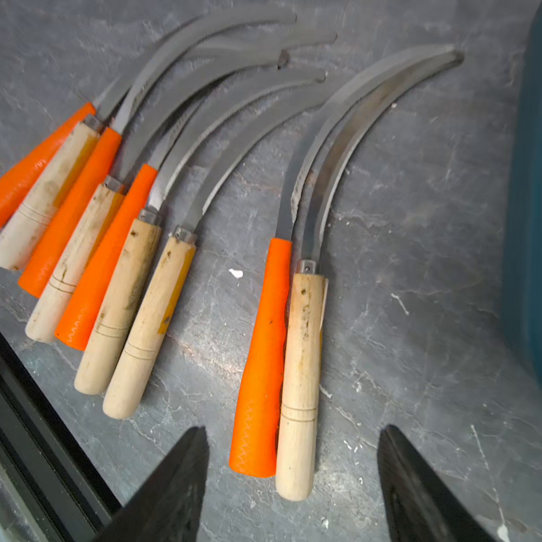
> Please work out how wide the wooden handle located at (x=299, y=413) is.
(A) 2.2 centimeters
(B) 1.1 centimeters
A
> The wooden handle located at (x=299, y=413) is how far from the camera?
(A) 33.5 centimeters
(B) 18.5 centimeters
B
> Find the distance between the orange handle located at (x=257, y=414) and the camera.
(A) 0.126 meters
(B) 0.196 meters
B
